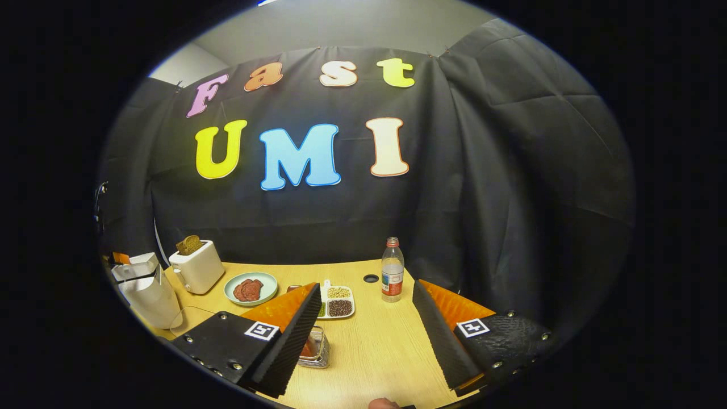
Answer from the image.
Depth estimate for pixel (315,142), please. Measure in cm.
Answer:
about 73.2 cm
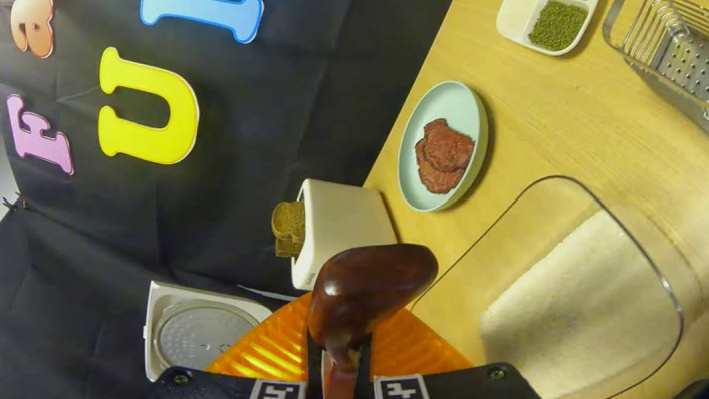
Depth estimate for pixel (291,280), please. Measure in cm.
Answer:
about 115.2 cm
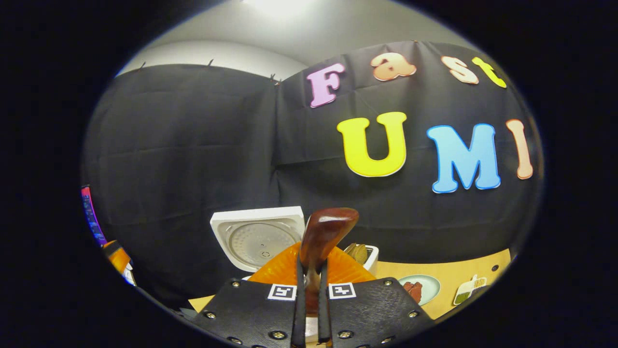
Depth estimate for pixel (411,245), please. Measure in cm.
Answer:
about 56.2 cm
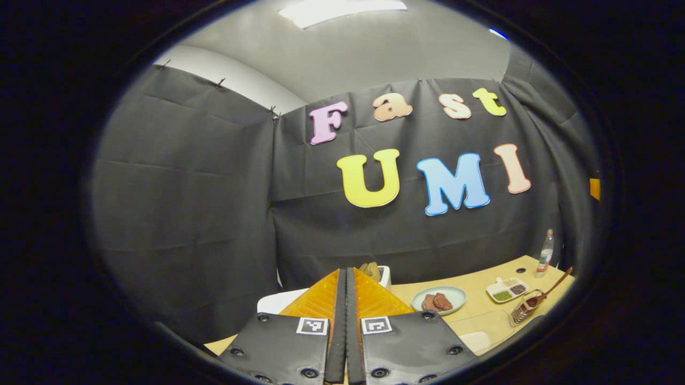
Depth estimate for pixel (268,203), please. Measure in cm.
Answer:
about 113.9 cm
